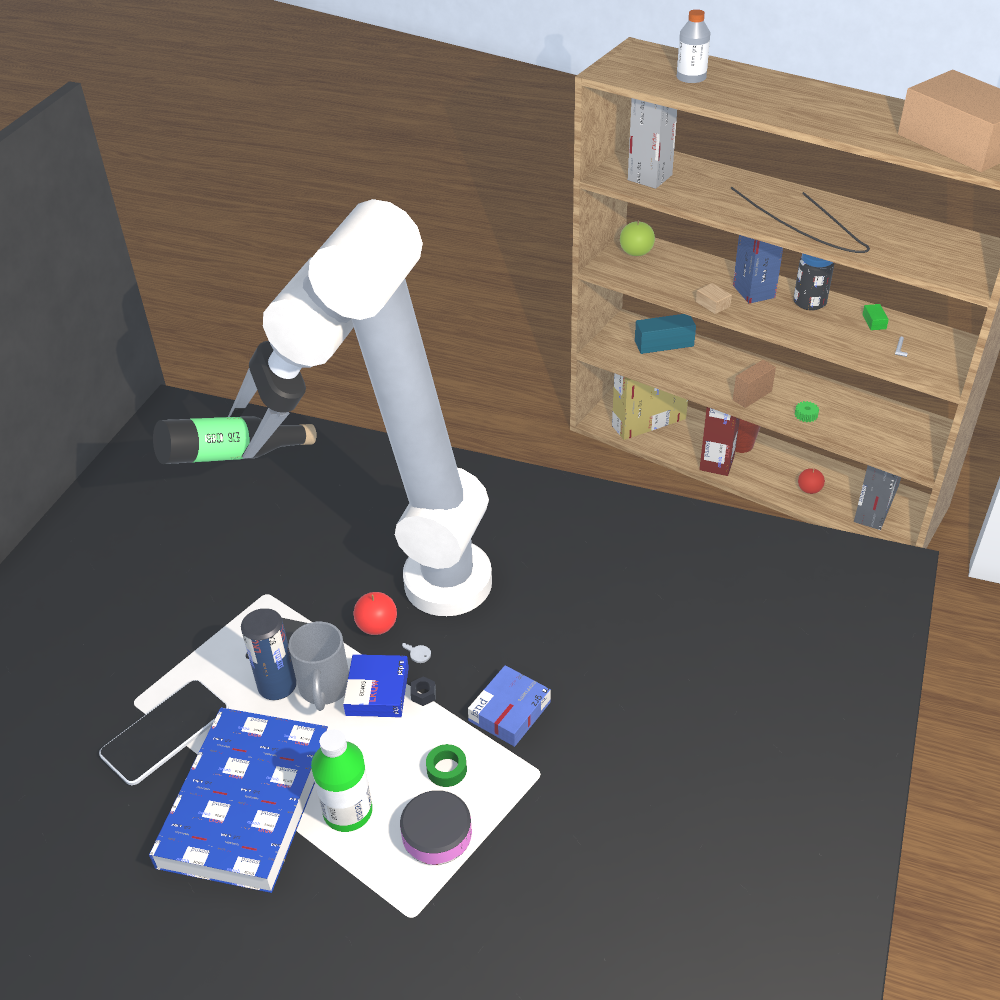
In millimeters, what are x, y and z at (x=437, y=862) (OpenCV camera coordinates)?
(-74, 429, 1406)

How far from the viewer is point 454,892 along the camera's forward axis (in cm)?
138.9

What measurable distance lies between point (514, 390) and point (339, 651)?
65.89 inches

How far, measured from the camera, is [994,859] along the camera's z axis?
83.34 inches

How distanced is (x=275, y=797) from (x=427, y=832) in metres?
0.195

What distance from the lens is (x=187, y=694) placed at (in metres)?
1.599

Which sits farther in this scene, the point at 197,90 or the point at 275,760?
the point at 197,90

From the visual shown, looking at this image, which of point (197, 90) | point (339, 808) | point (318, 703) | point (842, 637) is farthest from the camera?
point (197, 90)

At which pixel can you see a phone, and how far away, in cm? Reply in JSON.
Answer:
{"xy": [162, 732], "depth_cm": 155.5}

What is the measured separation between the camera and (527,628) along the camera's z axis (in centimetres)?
167.6

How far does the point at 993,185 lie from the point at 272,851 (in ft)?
5.232

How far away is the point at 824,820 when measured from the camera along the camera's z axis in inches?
56.81

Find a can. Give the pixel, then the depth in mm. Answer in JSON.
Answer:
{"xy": [269, 653], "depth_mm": 1527}

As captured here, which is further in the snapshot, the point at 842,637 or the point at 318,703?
the point at 842,637

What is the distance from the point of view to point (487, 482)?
1.899m

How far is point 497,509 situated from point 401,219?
0.594 m

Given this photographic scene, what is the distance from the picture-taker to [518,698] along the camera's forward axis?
1.553m

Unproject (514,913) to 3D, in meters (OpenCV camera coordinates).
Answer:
(0.017, 0.476, 1.368)

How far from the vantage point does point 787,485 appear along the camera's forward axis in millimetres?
2812
